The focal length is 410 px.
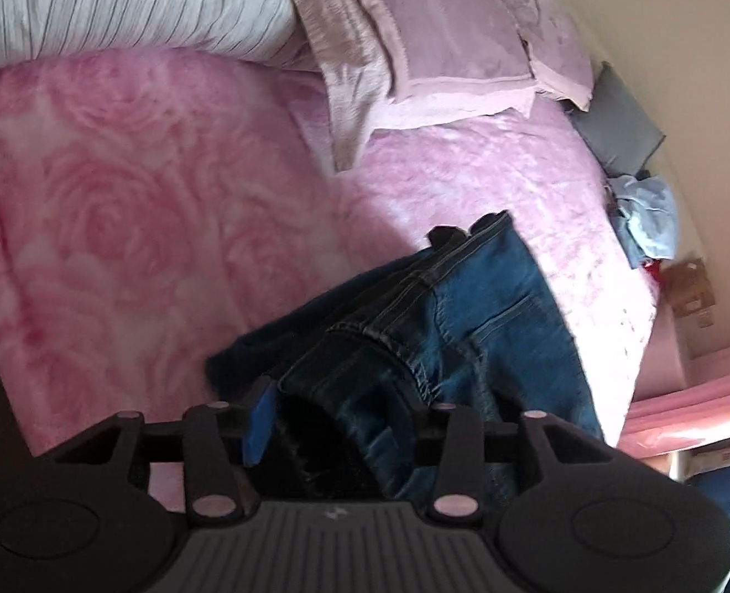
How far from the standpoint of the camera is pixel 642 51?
1.348 m

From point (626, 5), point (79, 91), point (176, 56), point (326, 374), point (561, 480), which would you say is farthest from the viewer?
point (626, 5)

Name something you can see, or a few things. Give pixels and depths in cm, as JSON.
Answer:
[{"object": "grey cushion", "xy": [614, 122], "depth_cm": 128.2}, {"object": "pink rose-patterned bed cover", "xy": [121, 211], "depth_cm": 26.0}]

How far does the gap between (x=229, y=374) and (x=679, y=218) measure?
1.884 meters

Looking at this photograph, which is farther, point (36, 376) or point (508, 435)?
point (36, 376)

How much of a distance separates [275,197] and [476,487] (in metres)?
0.340

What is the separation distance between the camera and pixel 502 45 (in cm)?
64.6

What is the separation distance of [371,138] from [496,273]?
0.299 metres

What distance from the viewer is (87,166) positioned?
25.2cm

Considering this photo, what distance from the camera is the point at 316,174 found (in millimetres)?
412

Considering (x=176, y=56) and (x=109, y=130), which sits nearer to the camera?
(x=109, y=130)

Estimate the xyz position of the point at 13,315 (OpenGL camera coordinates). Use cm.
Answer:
(-22.2, -1.3, -19.4)

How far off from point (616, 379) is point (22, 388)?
98.7cm

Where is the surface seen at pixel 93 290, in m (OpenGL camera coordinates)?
(-0.177, 0.003, -0.231)

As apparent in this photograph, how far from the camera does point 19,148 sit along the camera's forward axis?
21.6 cm

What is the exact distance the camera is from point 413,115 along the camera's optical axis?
488mm

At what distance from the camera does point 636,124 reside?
1.273 metres

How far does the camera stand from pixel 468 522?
0.192ft
